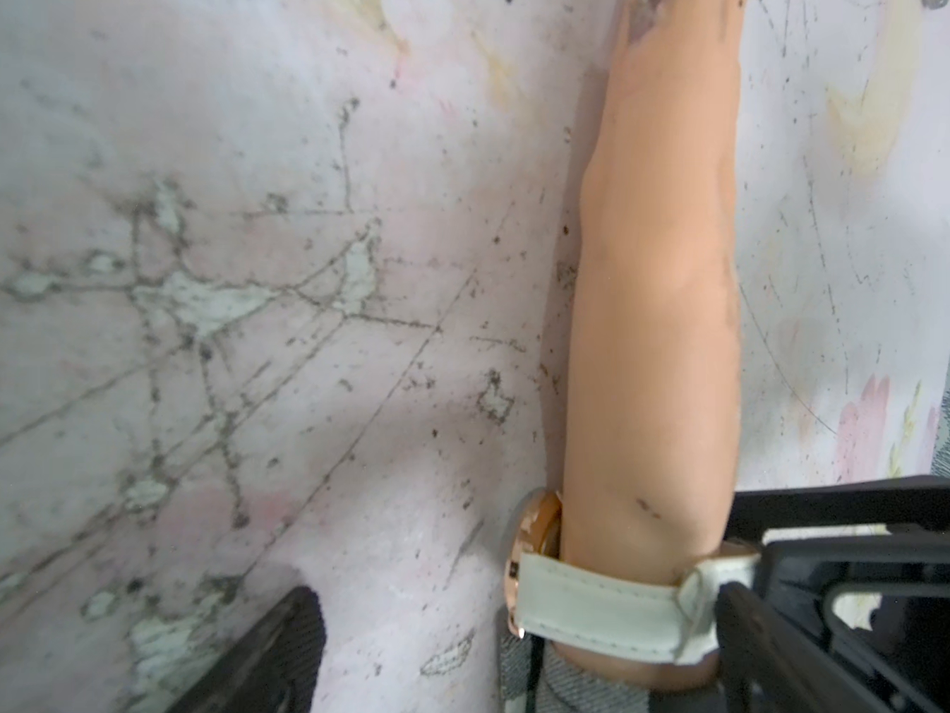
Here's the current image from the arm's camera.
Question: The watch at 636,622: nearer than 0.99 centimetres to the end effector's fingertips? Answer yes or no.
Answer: no

